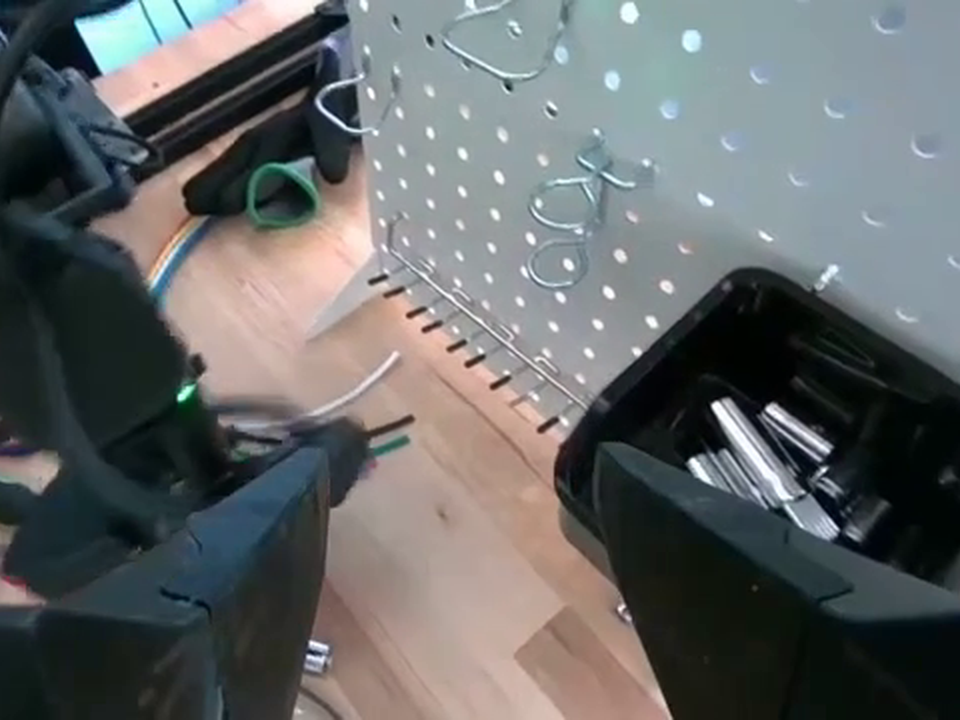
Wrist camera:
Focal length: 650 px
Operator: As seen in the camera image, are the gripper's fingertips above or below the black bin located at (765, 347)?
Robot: below
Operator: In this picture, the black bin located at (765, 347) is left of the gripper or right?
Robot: right
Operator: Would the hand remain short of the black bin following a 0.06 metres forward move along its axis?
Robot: yep
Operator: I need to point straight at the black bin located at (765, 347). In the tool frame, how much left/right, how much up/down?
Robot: right: 0.125 metres; down: 0.024 metres
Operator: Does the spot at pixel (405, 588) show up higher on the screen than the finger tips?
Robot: nope
